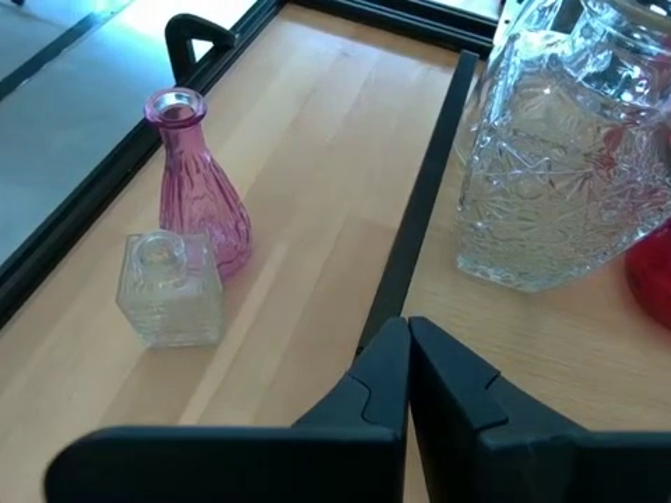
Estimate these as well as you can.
In this image, the depth of the pink bottle near 197,189 is roughly 307 mm.
Pixel 77,130 is at a depth of 1591 mm.
Pixel 547,282 has a depth from the camera of 197 mm.
Seen from the camera, pixel 640,337 lies at a depth of 200 mm.
